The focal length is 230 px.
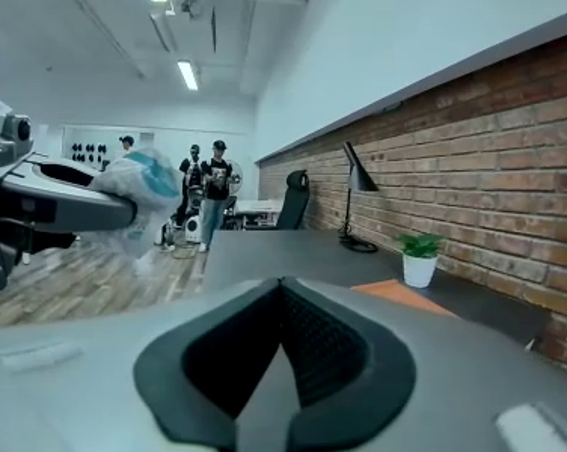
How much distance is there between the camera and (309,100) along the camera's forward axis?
163.1 cm

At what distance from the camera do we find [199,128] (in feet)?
16.107

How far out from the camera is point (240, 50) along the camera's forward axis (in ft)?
9.800

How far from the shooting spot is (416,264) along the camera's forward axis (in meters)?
0.667

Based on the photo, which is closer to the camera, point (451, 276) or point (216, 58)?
point (451, 276)

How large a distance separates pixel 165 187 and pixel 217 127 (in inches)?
218.69

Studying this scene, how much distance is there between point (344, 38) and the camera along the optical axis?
40.13 inches

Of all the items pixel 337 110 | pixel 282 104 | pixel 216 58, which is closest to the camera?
pixel 337 110

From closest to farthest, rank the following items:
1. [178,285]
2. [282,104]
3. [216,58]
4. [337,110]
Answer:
[337,110] < [178,285] < [282,104] < [216,58]

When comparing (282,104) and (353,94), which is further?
(282,104)

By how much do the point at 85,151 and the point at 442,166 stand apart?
6876mm

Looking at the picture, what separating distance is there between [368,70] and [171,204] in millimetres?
1122

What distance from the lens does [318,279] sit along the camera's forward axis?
77.6 cm

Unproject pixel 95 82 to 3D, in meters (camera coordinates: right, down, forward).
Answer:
(-4.762, -3.292, 3.864)

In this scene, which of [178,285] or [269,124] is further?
[269,124]

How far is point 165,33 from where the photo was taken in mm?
1985

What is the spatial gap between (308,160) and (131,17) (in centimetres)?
348.7

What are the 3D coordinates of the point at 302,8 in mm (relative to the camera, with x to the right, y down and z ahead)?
(218, -2136, 1597)

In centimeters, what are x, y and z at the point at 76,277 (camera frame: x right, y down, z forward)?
(-205.8, 65.6, 187.0)

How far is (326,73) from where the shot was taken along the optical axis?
1.301m

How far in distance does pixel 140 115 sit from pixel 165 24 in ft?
11.076

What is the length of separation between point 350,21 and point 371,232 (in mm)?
1211

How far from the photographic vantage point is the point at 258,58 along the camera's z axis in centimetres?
320.7
